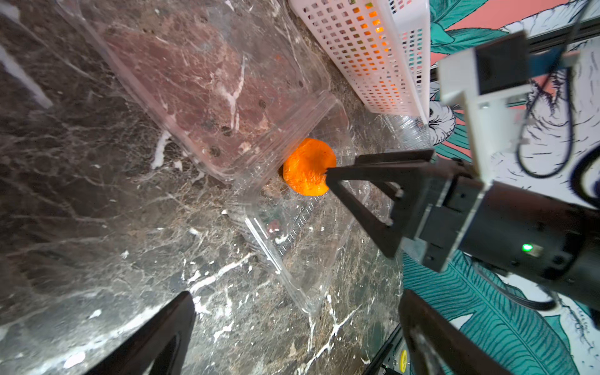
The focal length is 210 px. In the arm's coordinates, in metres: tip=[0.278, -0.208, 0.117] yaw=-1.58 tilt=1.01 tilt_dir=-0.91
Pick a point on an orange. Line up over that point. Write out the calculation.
Orange: pixel (307, 164)
Spot straight below the gripper: (188, 261)
Error right in the image ≈ 0.097 m
Error up in the image ≈ 0.077 m
Image right, in the arm's axes = (cos(yaw), sin(yaw)) = (cos(-1.58), sin(-1.58)) = (-0.009, -1.000)
Image up, in the arm's axes = (-sin(yaw), cos(yaw)) = (1.000, -0.009)
Move = error right × image right + error up × image up = 0.097 × (-0.009, -1.000) + 0.077 × (1.000, -0.009) = (0.076, -0.098) m
New position = tip + move = (0.278, -0.208) + (0.076, -0.098) = (0.354, -0.306) m
Length of the move = √(0.076² + (-0.098)²) = 0.124 m
Lined up to begin with (within 0.02 m)? 0.124 ≥ 0.02, so no
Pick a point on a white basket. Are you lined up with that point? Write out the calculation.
White basket: pixel (361, 30)
Spot straight below the gripper: (188, 261)
Error right in the image ≈ 0.151 m
Error up in the image ≈ 0.228 m
Image right, in the arm's axes = (cos(yaw), sin(yaw)) = (cos(-1.58), sin(-1.58)) = (-0.009, -1.000)
Image up, in the arm's axes = (-sin(yaw), cos(yaw)) = (1.000, -0.009)
Move = error right × image right + error up × image up = 0.151 × (-0.009, -1.000) + 0.228 × (1.000, -0.009) = (0.227, -0.153) m
New position = tip + move = (0.278, -0.208) + (0.227, -0.153) = (0.505, -0.361) m
Length of the move = √(0.227² + (-0.153)²) = 0.274 m
Lined up (within 0.02 m)? 0.274 ≥ 0.02, so no
